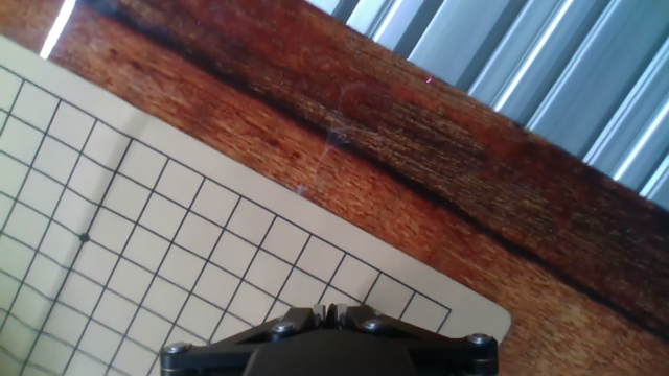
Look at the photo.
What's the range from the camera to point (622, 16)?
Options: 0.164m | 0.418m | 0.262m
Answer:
0.262m
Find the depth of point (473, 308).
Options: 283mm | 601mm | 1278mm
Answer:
283mm
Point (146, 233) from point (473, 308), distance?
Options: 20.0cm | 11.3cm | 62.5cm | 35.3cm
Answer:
20.0cm
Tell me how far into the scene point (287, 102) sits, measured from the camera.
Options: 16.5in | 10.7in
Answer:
10.7in
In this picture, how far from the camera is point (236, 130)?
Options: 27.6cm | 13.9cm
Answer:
27.6cm
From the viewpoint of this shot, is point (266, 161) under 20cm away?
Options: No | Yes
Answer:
No
